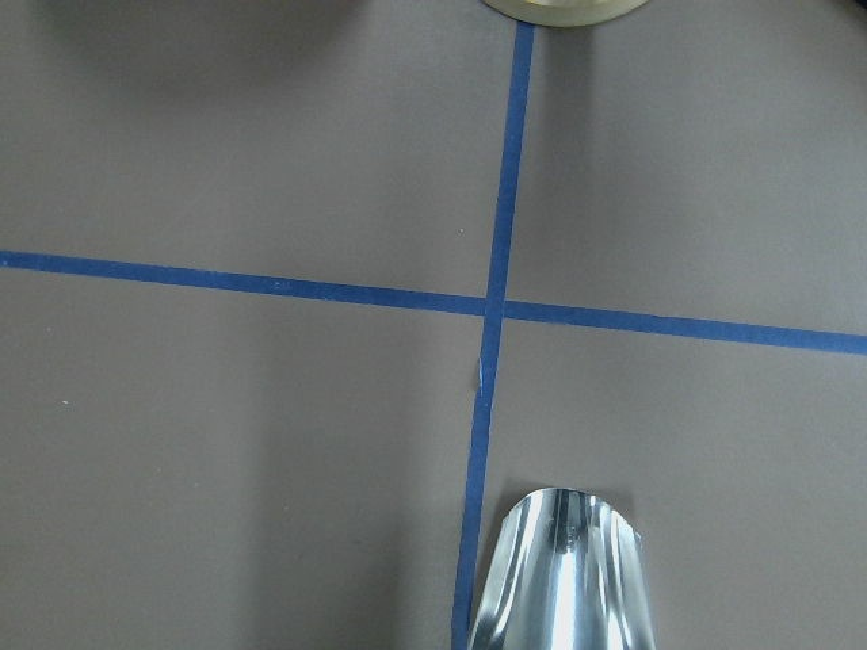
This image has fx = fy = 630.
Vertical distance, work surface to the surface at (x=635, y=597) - 0.6 inches
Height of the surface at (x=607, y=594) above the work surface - 0.7 inches
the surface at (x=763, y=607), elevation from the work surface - 0.0 inches
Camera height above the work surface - 13.7 inches
